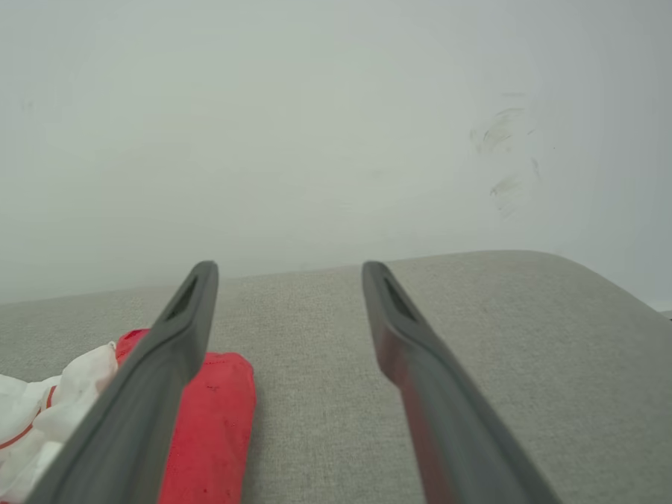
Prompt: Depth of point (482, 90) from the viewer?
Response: About 22.5in.

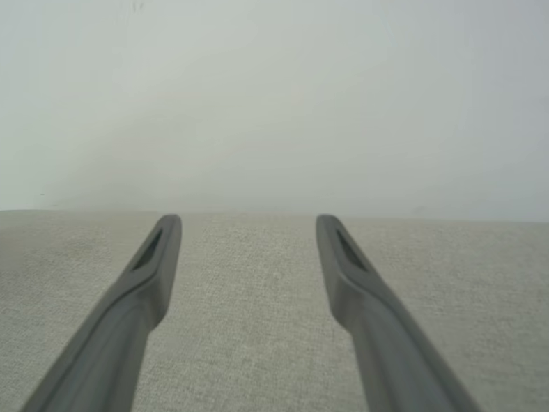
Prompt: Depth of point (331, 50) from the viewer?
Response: About 17.9in.

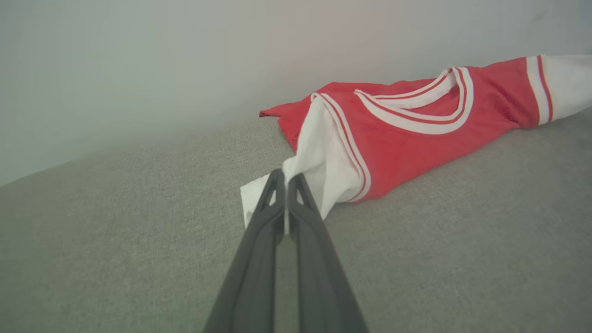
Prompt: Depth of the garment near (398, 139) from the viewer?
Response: About 9.1in.

